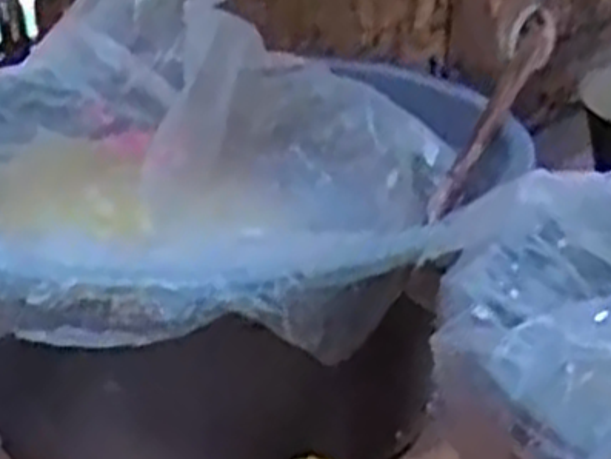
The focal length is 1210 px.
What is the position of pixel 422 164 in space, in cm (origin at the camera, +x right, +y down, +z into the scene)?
(8.2, -4.6, 86.1)

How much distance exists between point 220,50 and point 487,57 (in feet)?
2.758

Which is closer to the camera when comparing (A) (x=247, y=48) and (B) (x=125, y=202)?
(B) (x=125, y=202)

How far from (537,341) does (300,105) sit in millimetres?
452

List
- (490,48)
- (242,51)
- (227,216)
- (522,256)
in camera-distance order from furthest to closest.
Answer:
(490,48) → (242,51) → (227,216) → (522,256)

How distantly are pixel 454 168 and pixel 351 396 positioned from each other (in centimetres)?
19.2

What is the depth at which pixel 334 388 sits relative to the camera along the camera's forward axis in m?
0.726

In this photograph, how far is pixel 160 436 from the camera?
72.4 centimetres

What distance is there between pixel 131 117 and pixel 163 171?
0.147m

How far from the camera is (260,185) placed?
880 millimetres

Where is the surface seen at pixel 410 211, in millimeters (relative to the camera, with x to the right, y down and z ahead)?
(74, -12, 860)

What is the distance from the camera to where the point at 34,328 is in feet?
1.977

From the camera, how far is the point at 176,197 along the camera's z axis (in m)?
0.792

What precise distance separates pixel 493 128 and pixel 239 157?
0.188 m

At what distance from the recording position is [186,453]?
0.728m

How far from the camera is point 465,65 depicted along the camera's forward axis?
169.3 cm

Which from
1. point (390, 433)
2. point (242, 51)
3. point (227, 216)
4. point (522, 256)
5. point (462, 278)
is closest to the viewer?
point (462, 278)

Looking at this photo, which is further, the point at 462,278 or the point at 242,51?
the point at 242,51

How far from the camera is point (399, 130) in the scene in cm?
89.2

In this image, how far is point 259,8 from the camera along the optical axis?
4.624 feet

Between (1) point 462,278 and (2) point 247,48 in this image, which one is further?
(2) point 247,48

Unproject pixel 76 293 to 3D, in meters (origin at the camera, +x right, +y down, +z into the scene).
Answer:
(-0.115, 0.032, 0.604)

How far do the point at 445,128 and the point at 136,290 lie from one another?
13.96 inches
